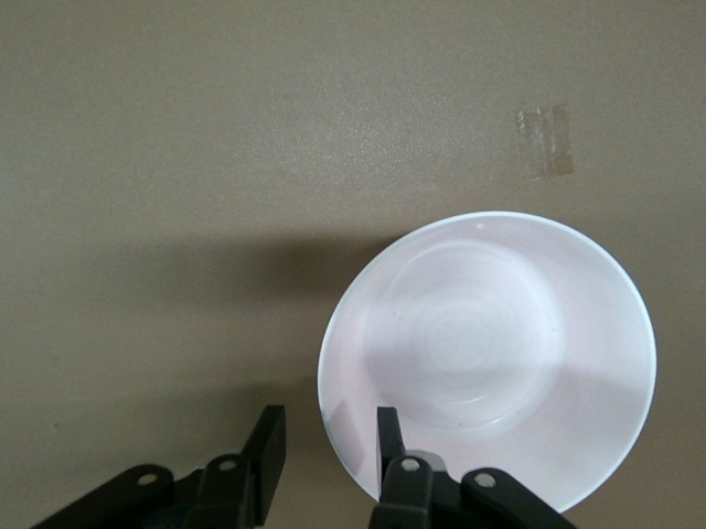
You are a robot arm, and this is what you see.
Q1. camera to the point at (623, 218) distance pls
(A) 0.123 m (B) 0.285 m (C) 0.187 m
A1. (C) 0.187 m

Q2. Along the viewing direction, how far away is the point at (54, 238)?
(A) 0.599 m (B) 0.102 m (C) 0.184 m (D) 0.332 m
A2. (C) 0.184 m

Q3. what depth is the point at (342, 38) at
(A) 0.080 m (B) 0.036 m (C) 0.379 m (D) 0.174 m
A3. (D) 0.174 m

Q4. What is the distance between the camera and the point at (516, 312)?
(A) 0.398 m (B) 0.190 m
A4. (B) 0.190 m

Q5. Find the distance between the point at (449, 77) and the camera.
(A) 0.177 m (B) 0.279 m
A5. (A) 0.177 m

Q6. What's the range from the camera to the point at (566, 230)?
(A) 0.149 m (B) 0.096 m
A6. (A) 0.149 m

